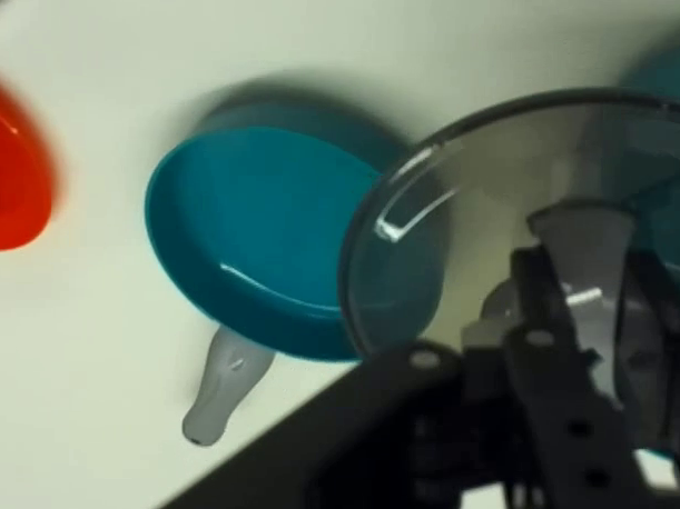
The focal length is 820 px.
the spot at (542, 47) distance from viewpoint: 24.7 centimeters.
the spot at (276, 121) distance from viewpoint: 27.3 centimeters.
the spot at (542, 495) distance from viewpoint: 8.8 centimeters.
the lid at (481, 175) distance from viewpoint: 16.7 centimeters.
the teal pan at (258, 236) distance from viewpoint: 33.4 centimeters.
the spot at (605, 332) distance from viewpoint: 15.5 centimeters.
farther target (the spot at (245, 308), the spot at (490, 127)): The spot at (245, 308).
